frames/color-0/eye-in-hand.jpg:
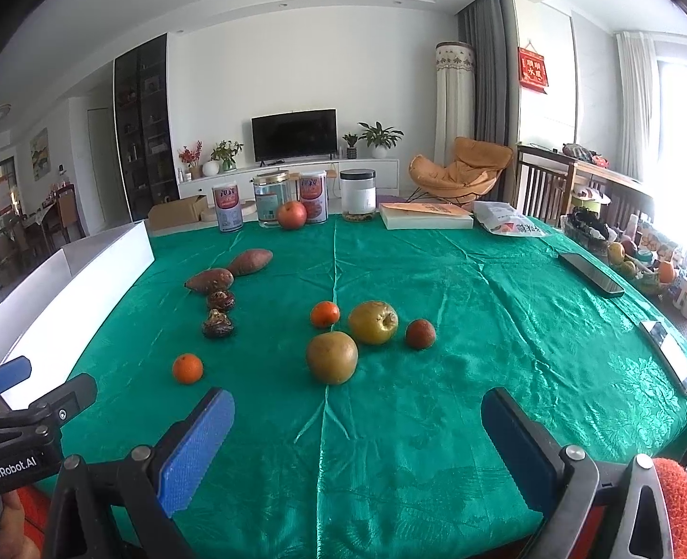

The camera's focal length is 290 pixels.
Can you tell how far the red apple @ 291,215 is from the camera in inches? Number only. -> 24.4
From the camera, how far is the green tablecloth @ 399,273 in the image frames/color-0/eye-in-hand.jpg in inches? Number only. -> 17.5
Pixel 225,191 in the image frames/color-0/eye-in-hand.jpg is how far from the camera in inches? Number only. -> 24.7
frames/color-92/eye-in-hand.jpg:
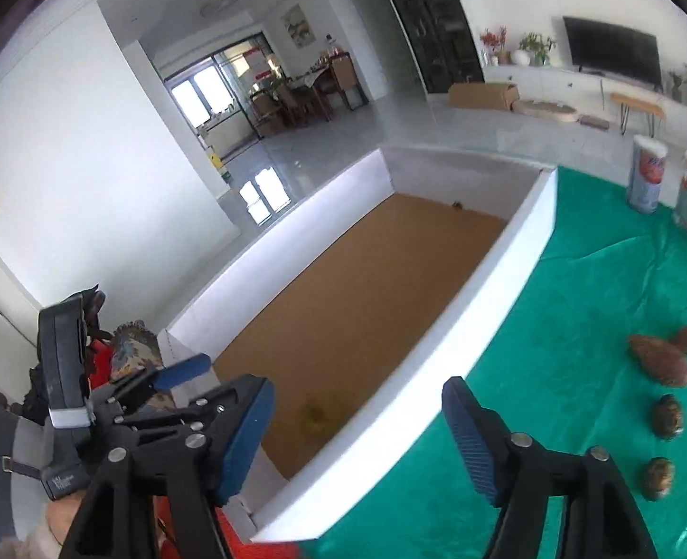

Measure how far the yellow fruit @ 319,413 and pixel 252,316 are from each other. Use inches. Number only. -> 7.5
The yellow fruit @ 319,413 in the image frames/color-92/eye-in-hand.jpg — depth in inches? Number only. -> 11.1
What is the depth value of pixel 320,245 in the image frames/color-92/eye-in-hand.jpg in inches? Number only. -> 17.8
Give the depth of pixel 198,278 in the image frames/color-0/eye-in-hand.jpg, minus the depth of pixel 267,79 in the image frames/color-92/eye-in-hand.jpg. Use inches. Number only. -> -147.3
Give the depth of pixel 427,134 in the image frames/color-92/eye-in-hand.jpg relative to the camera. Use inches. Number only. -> 87.8
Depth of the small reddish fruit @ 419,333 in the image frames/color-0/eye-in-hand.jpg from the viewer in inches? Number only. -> 11.4
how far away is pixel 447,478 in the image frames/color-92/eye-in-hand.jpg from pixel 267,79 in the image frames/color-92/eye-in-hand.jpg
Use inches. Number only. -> 220.8
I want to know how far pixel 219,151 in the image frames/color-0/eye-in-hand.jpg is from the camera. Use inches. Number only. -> 107.0
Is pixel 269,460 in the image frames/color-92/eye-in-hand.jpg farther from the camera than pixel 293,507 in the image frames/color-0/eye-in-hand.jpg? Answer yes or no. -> Yes
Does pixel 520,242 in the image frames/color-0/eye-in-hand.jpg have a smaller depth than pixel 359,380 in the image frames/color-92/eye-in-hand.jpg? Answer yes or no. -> No
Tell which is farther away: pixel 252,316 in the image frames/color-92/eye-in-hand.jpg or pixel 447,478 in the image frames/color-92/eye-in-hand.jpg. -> pixel 252,316 in the image frames/color-92/eye-in-hand.jpg
